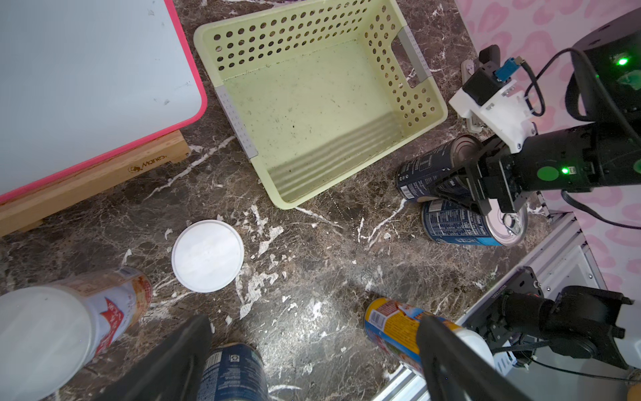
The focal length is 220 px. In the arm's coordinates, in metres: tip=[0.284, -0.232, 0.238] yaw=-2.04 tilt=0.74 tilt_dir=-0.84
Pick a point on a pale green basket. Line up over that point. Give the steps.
Pale green basket: pixel (321, 103)
Where the gripper would land: (261, 275)
Error right in the picture ≈ 0.084 m
Error up in the picture ≈ 0.250 m
Picture right, in the arm's axes = (cos(yaw), sin(yaw)) = (cos(-2.04), sin(-2.04)) = (-0.452, -0.892)
Picture up, in the arm's axes = (-sin(yaw), cos(yaw)) = (0.892, -0.452)
Move = error right × picture right + error up × picture up = 0.084 × (-0.452, -0.892) + 0.250 × (0.892, -0.452) = (0.185, -0.188) m
New position = tip + move = (0.284, -0.232) + (0.185, -0.188) = (0.469, -0.420) m
Length of the move = √(0.185² + (-0.188)²) = 0.264 m
Lined up before moving (within 0.02 m)? 0.264 ≥ 0.02, so no
